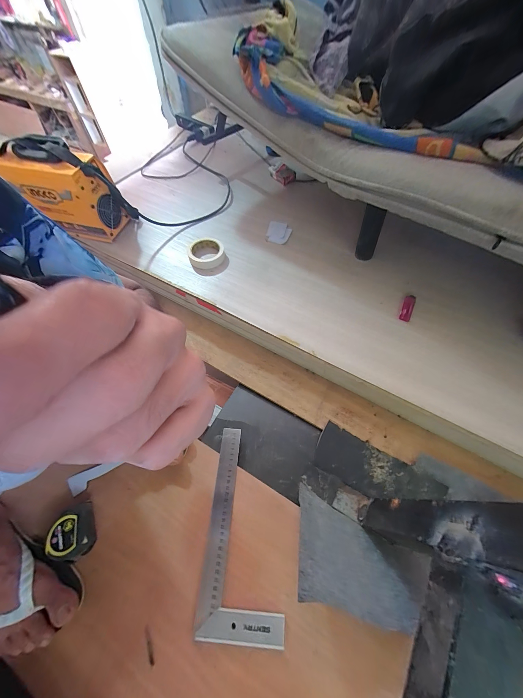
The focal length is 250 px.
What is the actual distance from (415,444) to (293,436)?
0.26 metres

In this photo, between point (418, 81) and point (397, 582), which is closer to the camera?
point (397, 582)

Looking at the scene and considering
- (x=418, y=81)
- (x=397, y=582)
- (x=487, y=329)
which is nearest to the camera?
(x=397, y=582)

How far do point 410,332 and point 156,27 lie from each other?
4.949 ft

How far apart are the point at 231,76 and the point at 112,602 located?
3.488 ft

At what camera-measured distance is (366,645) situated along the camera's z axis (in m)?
0.36

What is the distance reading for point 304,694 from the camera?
342mm

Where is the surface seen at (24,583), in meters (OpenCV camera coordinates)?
(-0.350, 0.346, 0.363)

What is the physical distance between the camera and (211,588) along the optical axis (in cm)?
39.5

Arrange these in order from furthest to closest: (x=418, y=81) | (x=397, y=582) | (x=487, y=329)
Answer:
(x=487, y=329)
(x=418, y=81)
(x=397, y=582)

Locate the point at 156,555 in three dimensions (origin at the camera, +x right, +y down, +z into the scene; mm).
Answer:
(-180, 352, 420)

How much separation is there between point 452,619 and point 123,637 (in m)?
0.46

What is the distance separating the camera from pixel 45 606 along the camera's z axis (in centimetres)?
36.4

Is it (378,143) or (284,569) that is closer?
(284,569)

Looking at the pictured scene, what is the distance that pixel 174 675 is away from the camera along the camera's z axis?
0.35 m

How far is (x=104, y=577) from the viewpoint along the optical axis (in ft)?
1.34

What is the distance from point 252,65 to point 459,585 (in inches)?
33.37

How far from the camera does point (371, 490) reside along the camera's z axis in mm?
478

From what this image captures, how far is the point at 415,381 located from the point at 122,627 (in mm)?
653

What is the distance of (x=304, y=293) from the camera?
629 millimetres

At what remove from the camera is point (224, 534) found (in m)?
0.43

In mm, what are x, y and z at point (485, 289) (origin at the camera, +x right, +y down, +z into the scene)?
(504, -135, 554)
